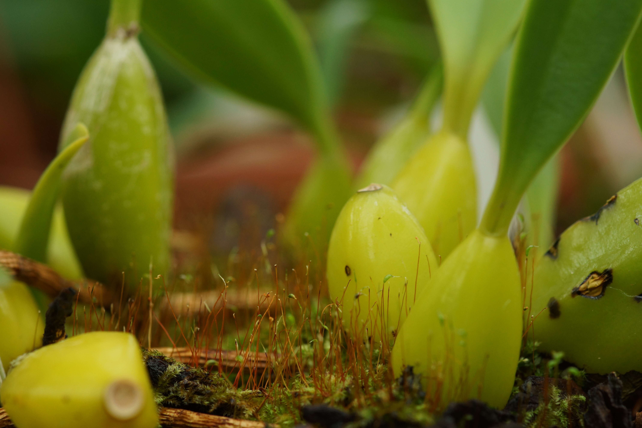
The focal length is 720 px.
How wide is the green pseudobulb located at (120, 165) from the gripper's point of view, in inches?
0.8
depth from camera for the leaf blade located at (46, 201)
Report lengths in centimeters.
12.4
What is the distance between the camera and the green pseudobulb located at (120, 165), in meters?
0.136
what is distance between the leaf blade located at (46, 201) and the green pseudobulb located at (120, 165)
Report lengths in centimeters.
1.6
